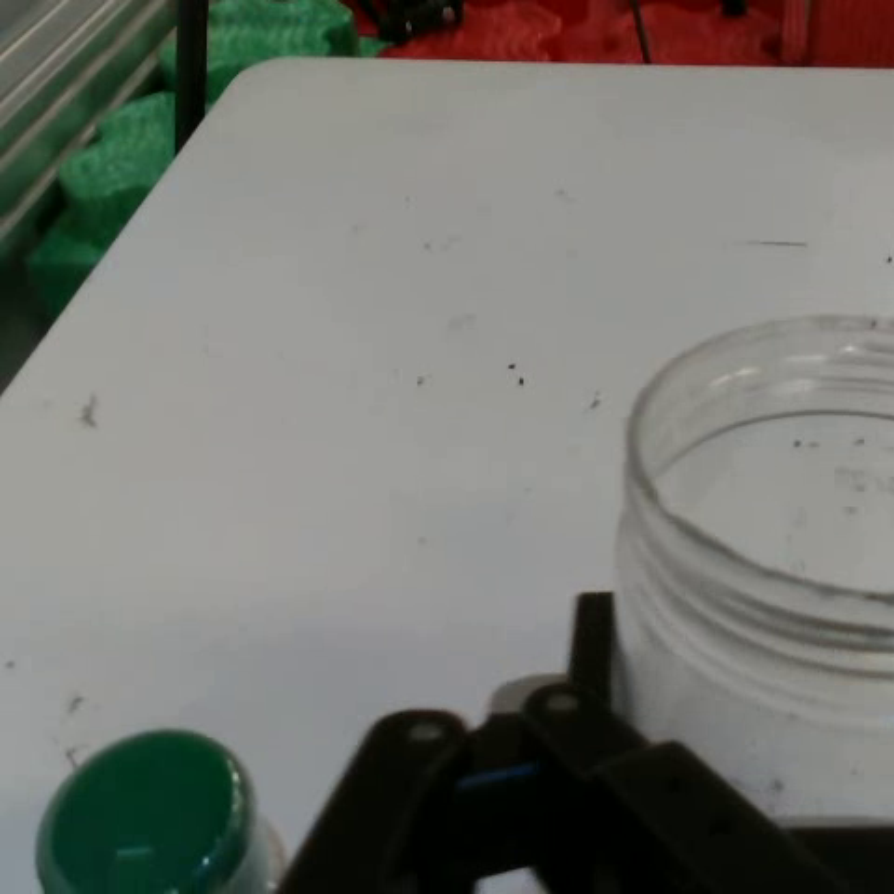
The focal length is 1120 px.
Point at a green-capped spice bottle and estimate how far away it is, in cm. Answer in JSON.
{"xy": [146, 820], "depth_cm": 19.8}
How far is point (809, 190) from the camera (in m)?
0.533
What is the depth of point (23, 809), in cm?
31.5
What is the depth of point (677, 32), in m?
0.785
